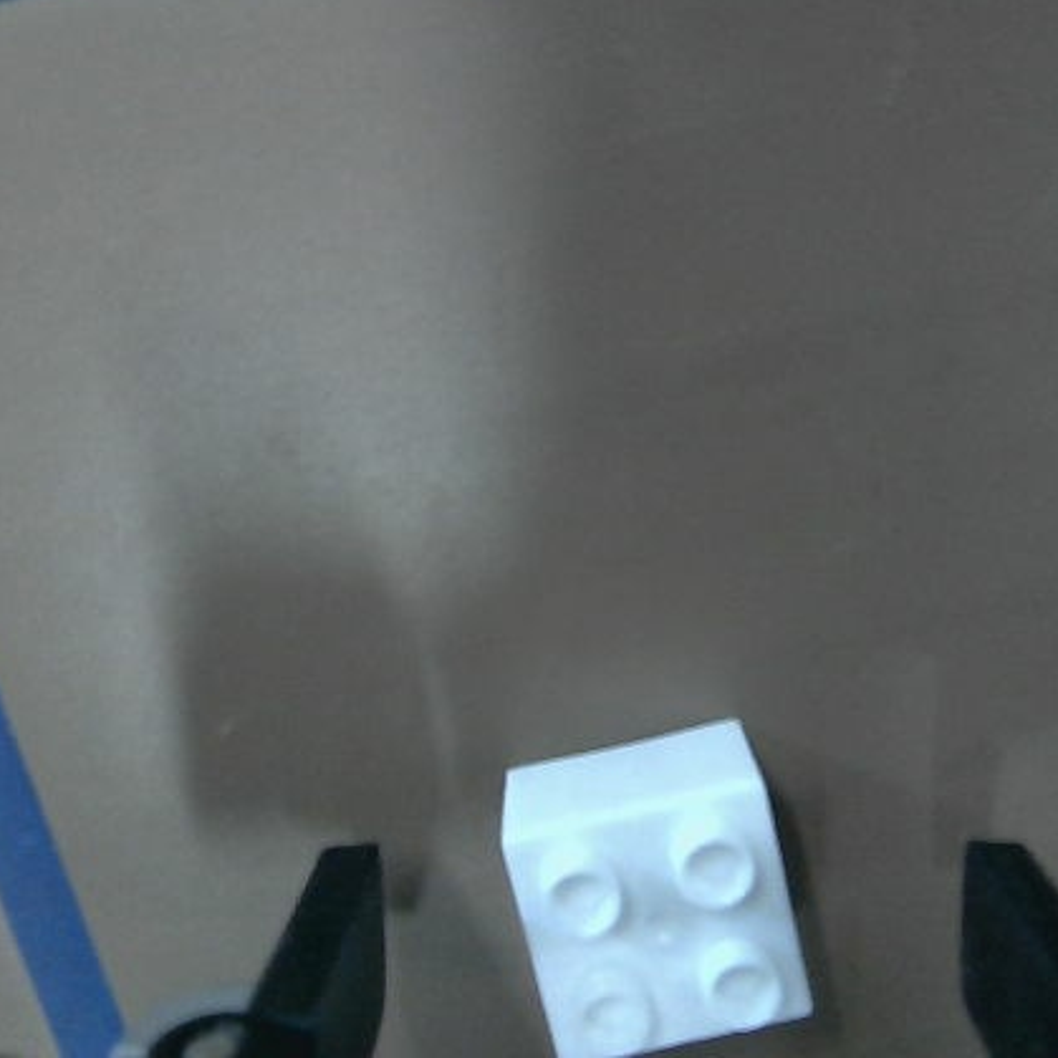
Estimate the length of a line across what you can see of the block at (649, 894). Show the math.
True size: about 3.2 cm
Opposite edges: (524, 923), (780, 865)
Size in the image = sqrt((780 - 524)^2 + (923 - 865)^2) = 262 px
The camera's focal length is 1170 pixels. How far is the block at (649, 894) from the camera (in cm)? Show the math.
Distance from the camera = focal length * true size / size in the image = 1170 * 3.2 / 262 = 14.3 cm
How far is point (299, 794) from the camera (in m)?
0.16
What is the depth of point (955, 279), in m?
0.15
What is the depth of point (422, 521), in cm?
15.3
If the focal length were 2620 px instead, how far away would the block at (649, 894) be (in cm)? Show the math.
Distance from the camera = focal length * true size / size in the image = 2620 * 3.2 / 262 = 32.0 cm
